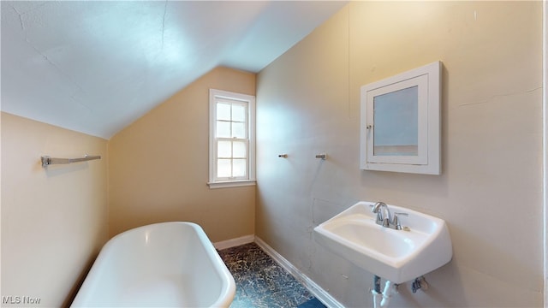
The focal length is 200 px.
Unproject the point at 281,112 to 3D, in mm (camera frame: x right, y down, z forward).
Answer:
(89, -506, 2449)

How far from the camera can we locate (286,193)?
2369 mm

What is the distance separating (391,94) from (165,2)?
52.0 inches

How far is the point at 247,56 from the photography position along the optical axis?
248cm

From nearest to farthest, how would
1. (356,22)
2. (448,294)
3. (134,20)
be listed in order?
(134,20) < (448,294) < (356,22)

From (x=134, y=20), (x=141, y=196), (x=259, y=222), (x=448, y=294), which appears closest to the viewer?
(x=134, y=20)

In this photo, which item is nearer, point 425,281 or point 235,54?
point 425,281

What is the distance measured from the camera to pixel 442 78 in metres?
1.08

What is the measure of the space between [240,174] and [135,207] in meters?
1.34

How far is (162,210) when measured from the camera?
8.17 ft

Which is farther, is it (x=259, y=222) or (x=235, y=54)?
(x=259, y=222)

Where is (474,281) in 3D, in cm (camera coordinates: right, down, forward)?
(99, 63, 99)

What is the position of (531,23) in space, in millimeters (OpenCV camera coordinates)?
(1068, -542, 834)

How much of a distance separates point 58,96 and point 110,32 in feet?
1.35

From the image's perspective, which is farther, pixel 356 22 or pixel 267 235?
pixel 267 235

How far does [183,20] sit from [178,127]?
5.64 ft

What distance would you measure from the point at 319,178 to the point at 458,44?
1.28 m

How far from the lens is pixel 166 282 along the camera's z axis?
192 cm

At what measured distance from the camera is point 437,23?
1108 mm

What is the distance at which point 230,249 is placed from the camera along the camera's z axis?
280 cm

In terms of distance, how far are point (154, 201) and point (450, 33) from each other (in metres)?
3.02

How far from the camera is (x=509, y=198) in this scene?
891mm

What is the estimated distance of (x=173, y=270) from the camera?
2.06m
